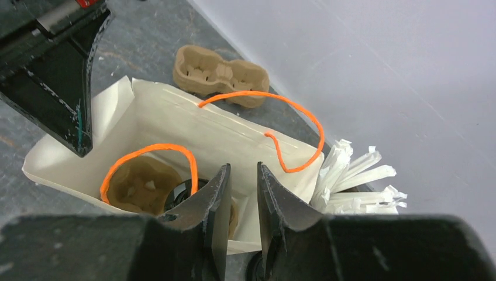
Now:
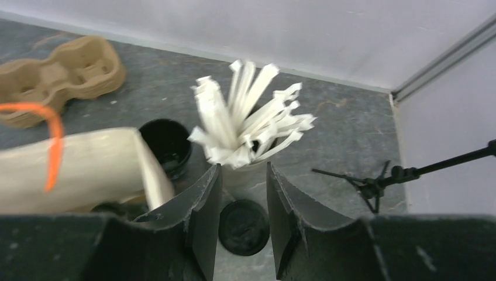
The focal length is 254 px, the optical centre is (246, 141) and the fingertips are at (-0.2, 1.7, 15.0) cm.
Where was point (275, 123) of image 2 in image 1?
[379, 207]
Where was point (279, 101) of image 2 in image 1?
[389, 194]
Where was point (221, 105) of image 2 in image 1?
[347, 166]
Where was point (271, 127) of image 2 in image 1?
[375, 207]
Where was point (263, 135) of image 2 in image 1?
[369, 207]
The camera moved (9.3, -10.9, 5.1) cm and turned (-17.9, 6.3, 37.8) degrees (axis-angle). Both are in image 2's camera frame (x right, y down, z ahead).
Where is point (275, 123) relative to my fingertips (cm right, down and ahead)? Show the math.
Match in image 1: (379, 207)
Lens distortion: small
With the camera's turn undone = (379, 207) rotated by (17.9, -6.3, -37.8) degrees = (336, 47)
Shift in y = 47 - 123 = -76 px
Pixels from centre = 47 - 141 = -94 px
Depth = (focal length * move down - pixels from centre * move ahead) / shift = (254 * (-10.9) - (-94) * 5.1) / (-76) = (-2768.6 - (-479.4)) / (-76) = -2289.2 / (-76) = 30.1 cm
Right of the camera = (x - centre x) * depth / focal length = (275 - 246) * 30.1 / 254 = 3.4 cm
Down from the camera = (y - centre y) * depth / focal length = (123 - 141) * 30.1 / 254 = -2.1 cm
From the fingertips = (right, down, depth) - fingertips = (3.4, -2.1, 30.1) - (-0.2, 1.7, 15.0) = (3.6, -3.8, 15.1) cm
Between the fingers? no
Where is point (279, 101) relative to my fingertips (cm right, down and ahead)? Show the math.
Match in image 1: (389, 194)
Lens distortion: small
With the camera's turn undone = (389, 194) rotated by (17.9, -6.3, -37.8) degrees = (338, 30)
Shift in y = 30 - 101 = -71 px
Pixels from centre = 30 - 141 = -111 px
Depth = (focal length * move down - pixels from centre * move ahead) / shift = (254 * (-10.9) - (-111) * 5.1) / (-71) = (-2768.6 - (-566.1)) / (-71) = -2202.5 / (-71) = 31.0 cm
Right of the camera = (x - centre x) * depth / focal length = (279 - 246) * 31.0 / 254 = 4.0 cm
Down from the camera = (y - centre y) * depth / focal length = (101 - 141) * 31.0 / 254 = -4.9 cm
From the fingertips = (right, down, depth) - fingertips = (4.0, -4.9, 31.0) - (-0.2, 1.7, 15.0) = (4.2, -6.6, 16.0) cm
Between the fingers? no
